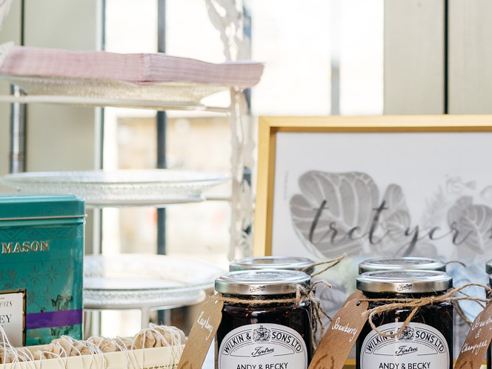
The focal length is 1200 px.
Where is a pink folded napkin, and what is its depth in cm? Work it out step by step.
Position in the image: (128, 67)
Endpoints: (4, 61), (259, 74)
Size in pixels = sqrt((259 - 4)**2 + (74 - 61)**2) = 255 px
True size ~ 19.9 cm
Distance from the camera = focal length * true size / size in pixels = 1200 * 19.9 / 255 = 93.6 cm
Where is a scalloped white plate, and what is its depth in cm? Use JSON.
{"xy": [118, 185], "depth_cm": 95.6}
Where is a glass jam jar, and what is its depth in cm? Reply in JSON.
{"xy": [404, 356], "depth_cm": 79.8}
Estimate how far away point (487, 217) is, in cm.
97.5
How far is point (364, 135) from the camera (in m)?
0.996
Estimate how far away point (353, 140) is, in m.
0.995
